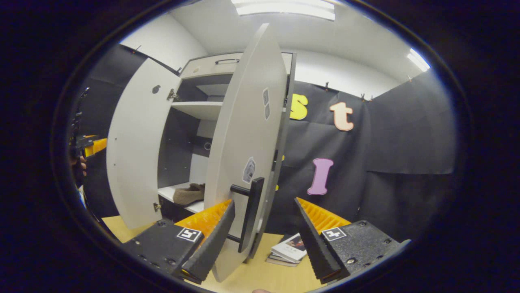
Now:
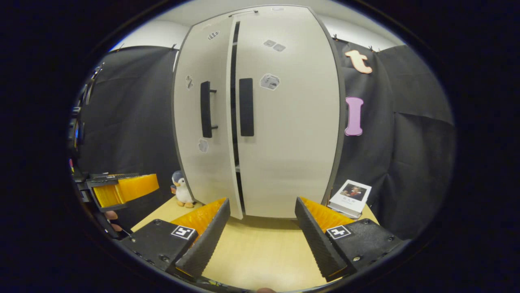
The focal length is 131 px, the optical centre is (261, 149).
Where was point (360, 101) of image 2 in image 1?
[330, 163]
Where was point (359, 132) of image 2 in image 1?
[323, 191]
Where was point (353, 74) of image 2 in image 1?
[331, 132]
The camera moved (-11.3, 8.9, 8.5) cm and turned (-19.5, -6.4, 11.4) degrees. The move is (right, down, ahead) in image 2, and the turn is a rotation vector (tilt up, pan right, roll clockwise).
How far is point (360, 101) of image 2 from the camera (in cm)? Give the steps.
Same point in image 1: (330, 163)
Lens distortion: too large to triangulate
Estimated depth ≈ 59.0 cm
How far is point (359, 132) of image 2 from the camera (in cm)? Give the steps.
Same point in image 1: (323, 191)
Lens distortion: too large to triangulate
Estimated depth ≈ 66.3 cm
